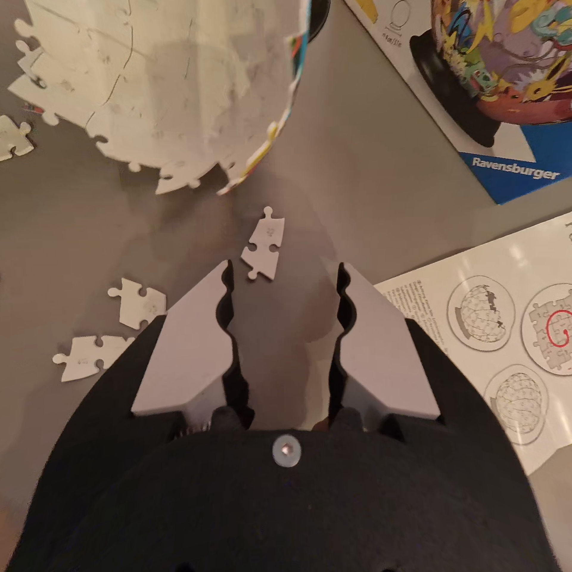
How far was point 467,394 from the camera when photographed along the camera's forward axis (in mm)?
65

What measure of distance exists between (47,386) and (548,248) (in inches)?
13.41

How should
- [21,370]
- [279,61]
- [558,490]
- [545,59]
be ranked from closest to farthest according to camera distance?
[279,61] < [545,59] < [21,370] < [558,490]

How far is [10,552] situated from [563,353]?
0.378 meters

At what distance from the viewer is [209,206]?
0.156 m

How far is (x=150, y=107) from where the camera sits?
0.135 meters

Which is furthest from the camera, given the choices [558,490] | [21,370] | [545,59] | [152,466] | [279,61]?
[558,490]

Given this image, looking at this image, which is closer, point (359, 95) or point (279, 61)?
point (279, 61)

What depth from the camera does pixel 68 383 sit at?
0.474ft

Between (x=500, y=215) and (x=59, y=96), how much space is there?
27.1cm

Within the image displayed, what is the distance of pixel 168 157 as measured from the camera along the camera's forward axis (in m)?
0.138

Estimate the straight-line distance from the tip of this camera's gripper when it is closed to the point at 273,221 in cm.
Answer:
3.0

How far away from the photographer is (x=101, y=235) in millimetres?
150

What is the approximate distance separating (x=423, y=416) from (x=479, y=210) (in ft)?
0.566

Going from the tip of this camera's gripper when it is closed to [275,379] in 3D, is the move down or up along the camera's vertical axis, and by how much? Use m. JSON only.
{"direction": "down", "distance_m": 0.075}

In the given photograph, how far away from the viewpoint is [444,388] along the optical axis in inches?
2.61

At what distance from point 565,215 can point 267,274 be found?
0.217m

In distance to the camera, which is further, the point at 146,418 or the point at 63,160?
the point at 63,160

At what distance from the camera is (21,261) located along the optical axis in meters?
0.145

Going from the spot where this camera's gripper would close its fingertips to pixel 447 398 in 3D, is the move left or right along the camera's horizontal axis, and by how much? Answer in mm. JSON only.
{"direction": "right", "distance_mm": 43}

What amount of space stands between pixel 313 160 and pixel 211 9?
0.286ft

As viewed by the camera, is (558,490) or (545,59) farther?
(558,490)

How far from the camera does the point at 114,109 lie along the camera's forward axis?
12.9 centimetres

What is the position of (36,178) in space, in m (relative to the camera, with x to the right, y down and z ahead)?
(-0.154, -0.067, 0.148)

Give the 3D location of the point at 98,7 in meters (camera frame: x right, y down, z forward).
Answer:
(-0.090, -0.133, 0.115)

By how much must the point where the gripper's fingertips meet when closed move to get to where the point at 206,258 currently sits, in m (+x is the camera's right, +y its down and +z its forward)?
(-0.052, -0.003, 0.002)

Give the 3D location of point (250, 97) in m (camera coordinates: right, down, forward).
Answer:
(-0.019, -0.101, 0.128)
